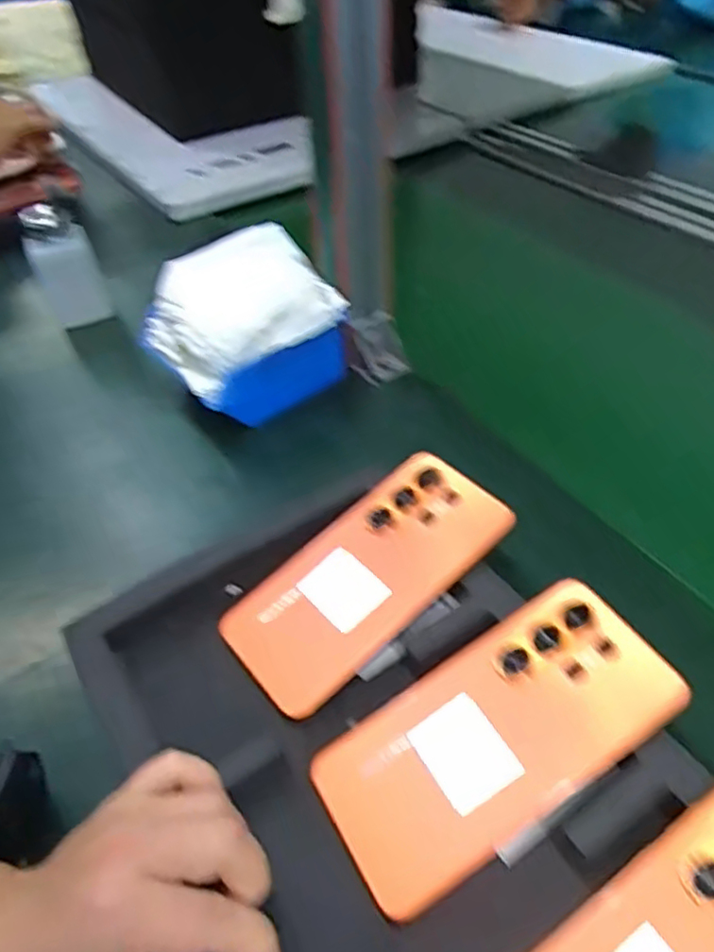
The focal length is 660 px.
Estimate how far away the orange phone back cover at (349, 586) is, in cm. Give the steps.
Opposite edges: (253, 678), (471, 481)
Real size ≈ 16.9 cm
Size in pixels = √((471 − 253)² + (678 − 481)²) = 294 px
Depth = focal length × real size ÷ size in pixels = 660 × 16.9 ÷ 294 = 37.9 cm
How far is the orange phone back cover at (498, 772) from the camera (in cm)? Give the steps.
Opposite edges: (348, 852), (641, 637)
Real size ≈ 17.2 cm
Size in pixels = √((641 − 348)² + (852 − 637)²) = 363 px
Depth = focal length × real size ÷ size in pixels = 660 × 17.2 ÷ 363 = 31.3 cm
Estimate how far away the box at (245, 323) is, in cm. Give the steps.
Opposite edges: (183, 255), (307, 400)
Real size ≈ 15.1 cm
Size in pixels = √((307 − 183)² + (400 − 255)²) = 191 px
Depth = focal length × real size ÷ size in pixels = 660 × 15.1 ÷ 191 = 52.2 cm
